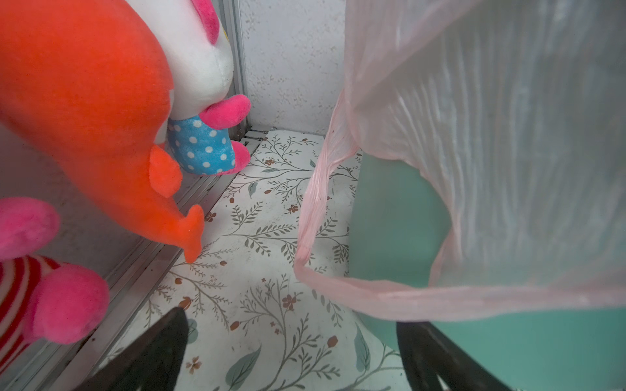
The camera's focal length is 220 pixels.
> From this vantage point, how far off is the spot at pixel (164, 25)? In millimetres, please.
Looks like 157 mm.
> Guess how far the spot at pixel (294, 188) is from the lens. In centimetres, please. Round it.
Its depth is about 32 cm.
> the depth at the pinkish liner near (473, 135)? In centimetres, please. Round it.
It's about 6 cm away.
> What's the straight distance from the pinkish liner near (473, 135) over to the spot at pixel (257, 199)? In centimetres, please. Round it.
roughly 26 cm
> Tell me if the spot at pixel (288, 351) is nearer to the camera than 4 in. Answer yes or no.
No
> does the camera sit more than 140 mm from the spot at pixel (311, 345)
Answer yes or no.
Yes
